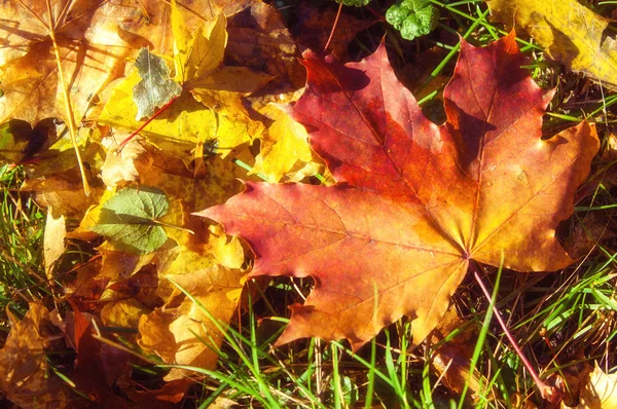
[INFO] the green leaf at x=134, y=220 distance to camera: 30.7 cm
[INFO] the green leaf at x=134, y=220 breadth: 2.5 cm
